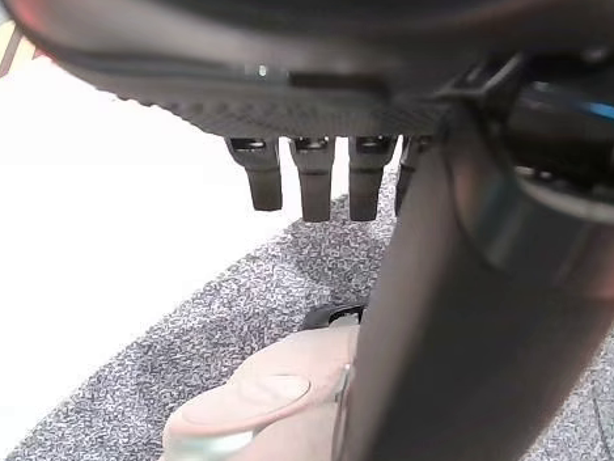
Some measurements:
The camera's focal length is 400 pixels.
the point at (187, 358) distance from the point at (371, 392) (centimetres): 47.3
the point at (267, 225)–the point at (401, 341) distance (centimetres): 46.1
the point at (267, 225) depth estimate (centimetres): 51.7
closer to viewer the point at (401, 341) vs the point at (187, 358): point at (401, 341)
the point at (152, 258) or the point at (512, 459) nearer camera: point at (512, 459)
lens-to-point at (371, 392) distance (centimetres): 7.0
